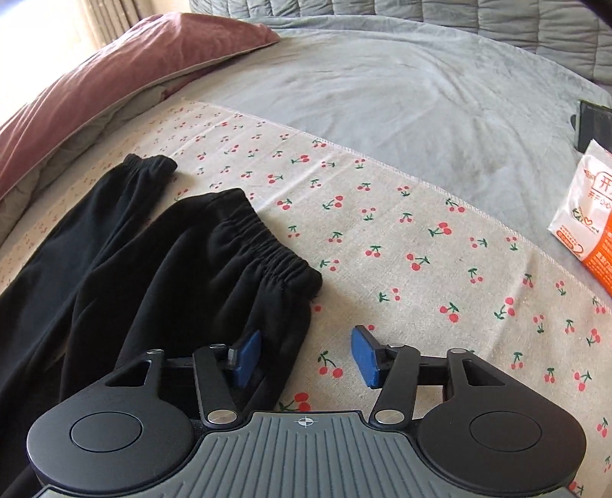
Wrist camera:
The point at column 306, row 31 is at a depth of 59.9 centimeters.
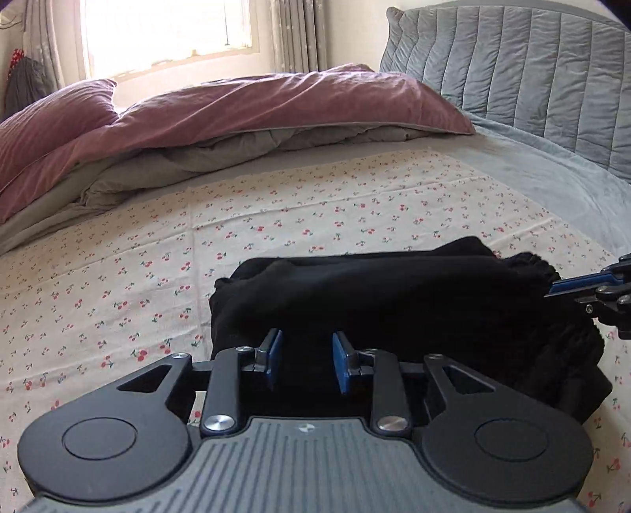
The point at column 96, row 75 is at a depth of 149.1 centimeters.
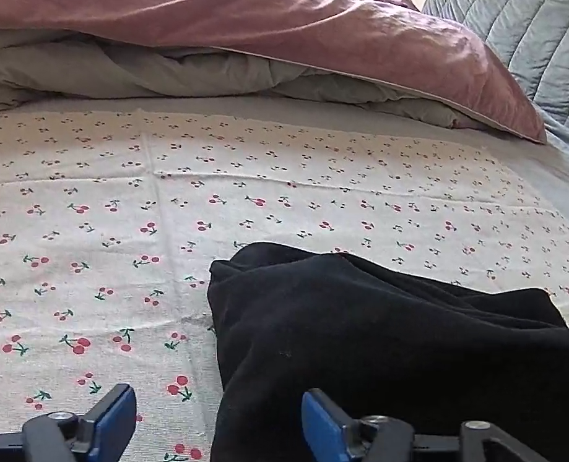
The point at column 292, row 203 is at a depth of 42.0 centimeters.
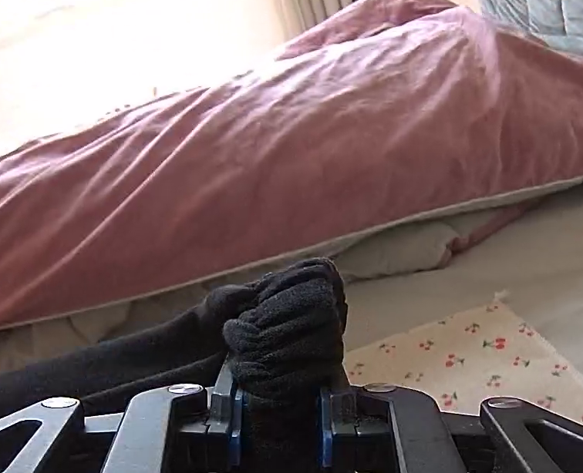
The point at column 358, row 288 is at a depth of 54.4 centimeters.
